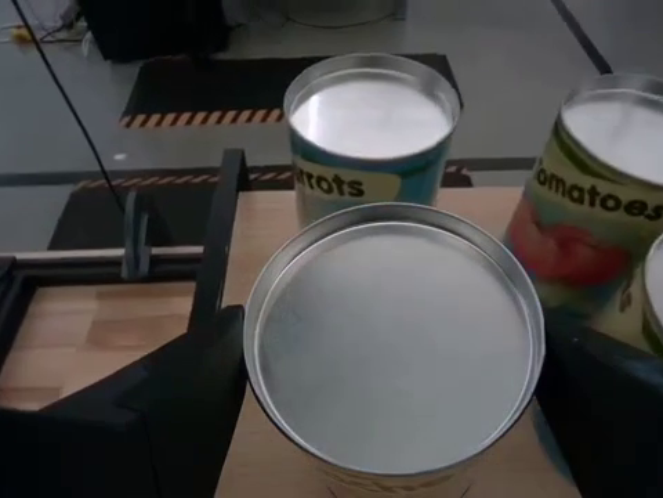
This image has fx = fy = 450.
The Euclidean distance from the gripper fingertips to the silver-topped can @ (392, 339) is 0.008 m.
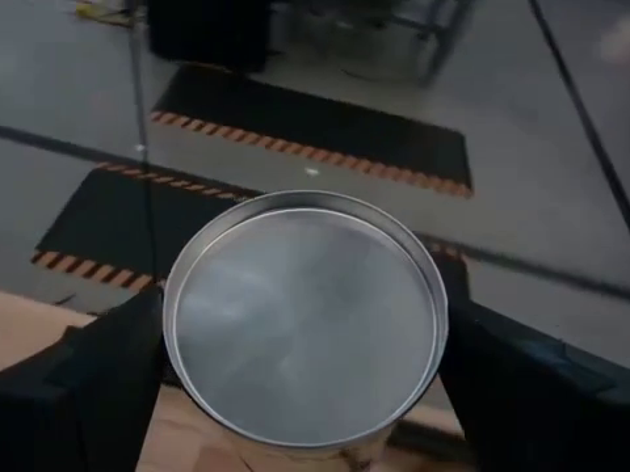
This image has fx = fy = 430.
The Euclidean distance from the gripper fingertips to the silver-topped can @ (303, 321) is 0.009 m.
